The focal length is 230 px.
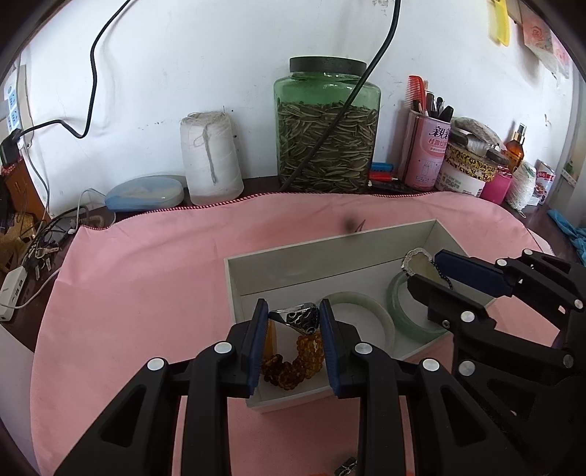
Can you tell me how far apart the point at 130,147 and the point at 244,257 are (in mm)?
287

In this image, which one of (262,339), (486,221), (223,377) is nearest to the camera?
(223,377)

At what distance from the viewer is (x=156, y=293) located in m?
0.17

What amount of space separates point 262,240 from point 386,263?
117 mm

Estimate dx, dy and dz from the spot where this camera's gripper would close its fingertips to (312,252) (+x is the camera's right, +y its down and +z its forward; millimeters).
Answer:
(13, -32, 30)

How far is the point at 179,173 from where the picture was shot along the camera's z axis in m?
0.30

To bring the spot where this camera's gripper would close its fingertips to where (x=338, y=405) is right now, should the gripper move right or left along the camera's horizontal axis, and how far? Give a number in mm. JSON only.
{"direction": "right", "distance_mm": 29}

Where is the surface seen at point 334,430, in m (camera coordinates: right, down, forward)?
(0.025, 0.112, 0.104)

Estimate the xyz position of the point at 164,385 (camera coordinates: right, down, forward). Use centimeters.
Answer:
(-4.3, 4.6, 5.6)

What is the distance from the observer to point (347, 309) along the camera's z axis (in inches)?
6.51

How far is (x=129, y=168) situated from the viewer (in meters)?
0.27

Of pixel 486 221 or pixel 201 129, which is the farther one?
pixel 486 221

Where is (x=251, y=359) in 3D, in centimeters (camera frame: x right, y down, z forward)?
(-1.6, 4.0, 7.5)

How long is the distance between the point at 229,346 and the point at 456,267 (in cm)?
13.7

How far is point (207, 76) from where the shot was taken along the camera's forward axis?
0.678ft

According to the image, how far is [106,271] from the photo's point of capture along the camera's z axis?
0.604 ft

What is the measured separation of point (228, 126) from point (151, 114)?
5.09 inches

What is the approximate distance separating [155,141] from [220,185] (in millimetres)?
140

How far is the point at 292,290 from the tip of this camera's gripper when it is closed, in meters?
0.05

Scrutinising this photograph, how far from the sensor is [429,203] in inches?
10.08

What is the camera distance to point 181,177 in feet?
0.98

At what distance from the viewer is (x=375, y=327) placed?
15.5 centimetres

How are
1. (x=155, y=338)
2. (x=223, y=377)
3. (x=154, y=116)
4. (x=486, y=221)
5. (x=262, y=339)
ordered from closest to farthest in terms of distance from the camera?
1. (x=223, y=377)
2. (x=262, y=339)
3. (x=155, y=338)
4. (x=154, y=116)
5. (x=486, y=221)

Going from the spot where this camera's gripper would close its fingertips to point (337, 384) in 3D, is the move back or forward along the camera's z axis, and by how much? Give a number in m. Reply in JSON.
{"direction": "back", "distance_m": 0.064}

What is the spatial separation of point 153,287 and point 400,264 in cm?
23.2

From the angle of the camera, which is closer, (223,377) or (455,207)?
(223,377)

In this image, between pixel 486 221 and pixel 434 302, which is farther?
pixel 486 221
